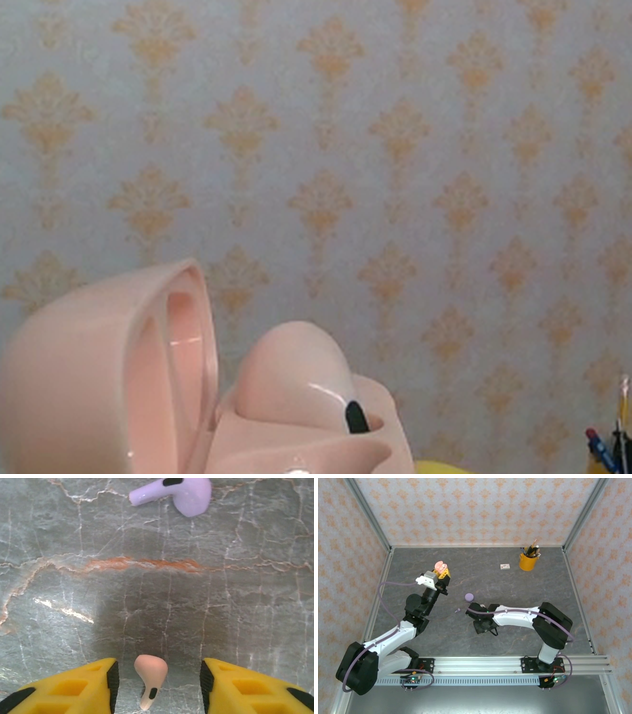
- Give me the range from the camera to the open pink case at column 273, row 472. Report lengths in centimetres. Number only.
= 6.8
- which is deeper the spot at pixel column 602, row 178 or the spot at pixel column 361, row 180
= spot at pixel column 602, row 178
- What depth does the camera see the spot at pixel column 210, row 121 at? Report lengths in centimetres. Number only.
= 56.0
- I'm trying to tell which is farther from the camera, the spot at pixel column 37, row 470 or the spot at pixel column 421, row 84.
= spot at pixel column 421, row 84
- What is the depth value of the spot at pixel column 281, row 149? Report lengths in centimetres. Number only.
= 59.0
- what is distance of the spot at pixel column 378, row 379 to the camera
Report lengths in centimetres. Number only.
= 67.2
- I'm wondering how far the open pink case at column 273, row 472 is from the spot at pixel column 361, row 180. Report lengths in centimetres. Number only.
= 56.6
